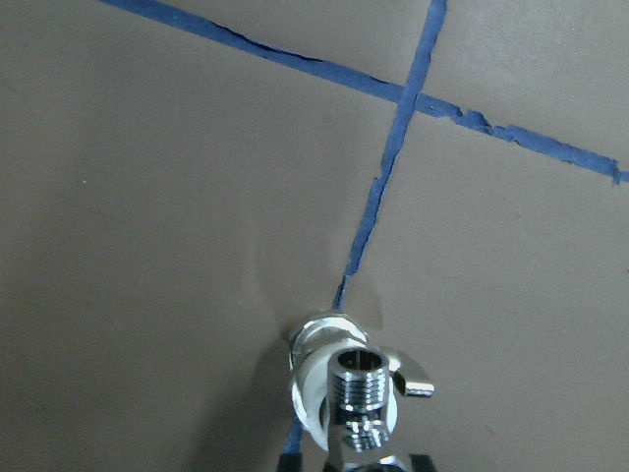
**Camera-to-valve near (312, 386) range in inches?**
7.2 inches

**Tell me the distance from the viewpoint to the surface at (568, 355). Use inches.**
10.5 inches

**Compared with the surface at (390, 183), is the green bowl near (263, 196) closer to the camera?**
I can't answer that: there isn't a green bowl in the photo.

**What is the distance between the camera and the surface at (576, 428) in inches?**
10.6 inches

